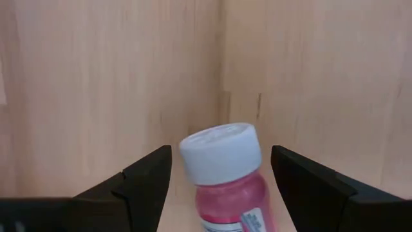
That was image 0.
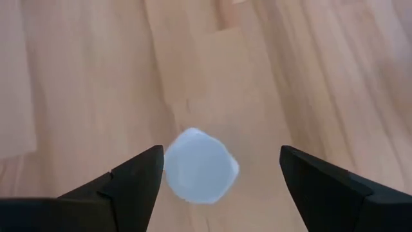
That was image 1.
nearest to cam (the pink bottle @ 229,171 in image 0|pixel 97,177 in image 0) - the pink bottle @ 229,171 in image 0
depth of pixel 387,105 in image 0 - 11 centimeters
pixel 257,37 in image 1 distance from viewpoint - 22 centimeters
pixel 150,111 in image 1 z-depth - 21 centimeters
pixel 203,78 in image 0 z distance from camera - 12 centimeters
